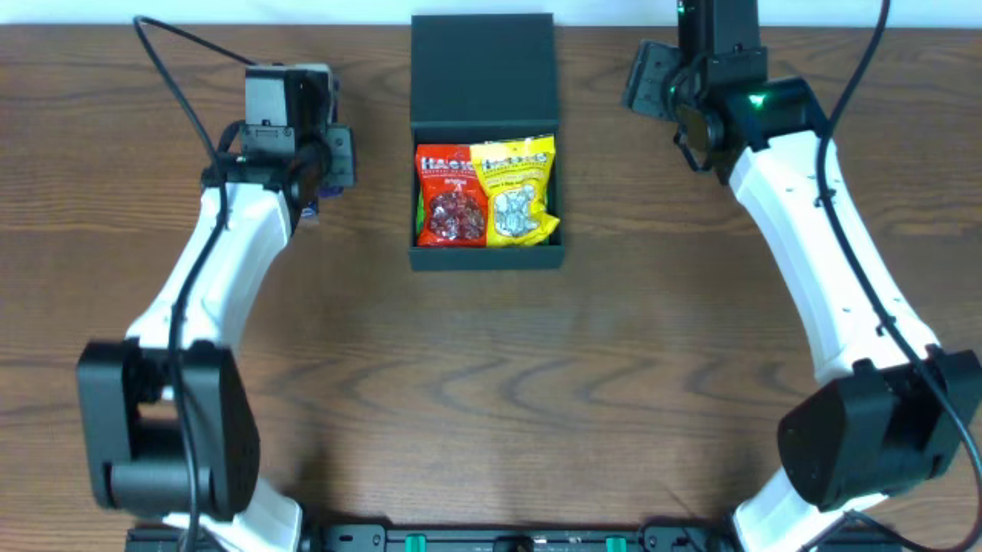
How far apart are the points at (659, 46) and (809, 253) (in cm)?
29.1
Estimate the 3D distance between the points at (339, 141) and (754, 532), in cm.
57.5
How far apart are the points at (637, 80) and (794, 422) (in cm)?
37.3
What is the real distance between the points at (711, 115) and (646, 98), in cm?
17.0
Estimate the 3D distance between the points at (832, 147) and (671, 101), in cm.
18.4
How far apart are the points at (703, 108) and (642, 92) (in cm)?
15.2
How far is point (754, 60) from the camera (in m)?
0.558
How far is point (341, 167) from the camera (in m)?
0.779
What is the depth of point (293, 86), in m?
0.654
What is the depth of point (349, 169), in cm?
78.0
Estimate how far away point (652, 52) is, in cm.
67.1
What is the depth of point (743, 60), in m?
0.557
